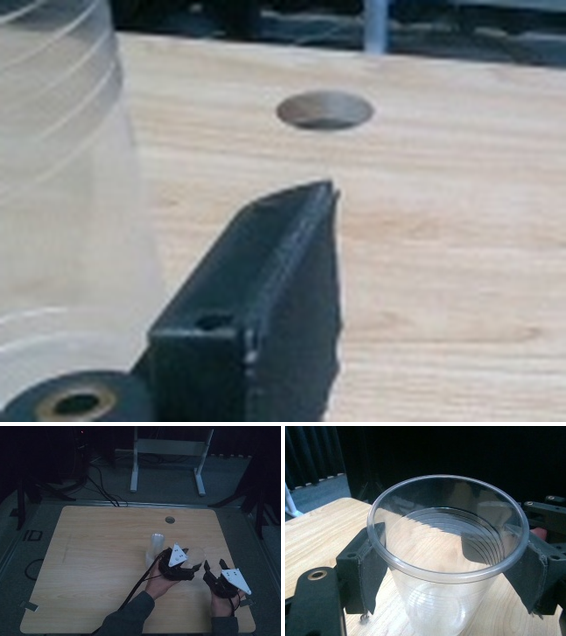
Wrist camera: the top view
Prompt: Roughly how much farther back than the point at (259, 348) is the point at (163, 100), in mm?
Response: About 395 mm

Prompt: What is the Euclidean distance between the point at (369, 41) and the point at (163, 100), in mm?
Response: About 1380 mm

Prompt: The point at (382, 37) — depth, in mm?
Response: About 1788 mm

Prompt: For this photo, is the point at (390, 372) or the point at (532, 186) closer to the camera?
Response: The point at (390, 372)

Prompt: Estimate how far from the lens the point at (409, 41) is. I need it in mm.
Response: About 2113 mm

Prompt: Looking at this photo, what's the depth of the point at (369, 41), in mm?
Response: About 1794 mm

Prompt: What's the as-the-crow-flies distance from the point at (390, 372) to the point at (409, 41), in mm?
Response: About 1918 mm

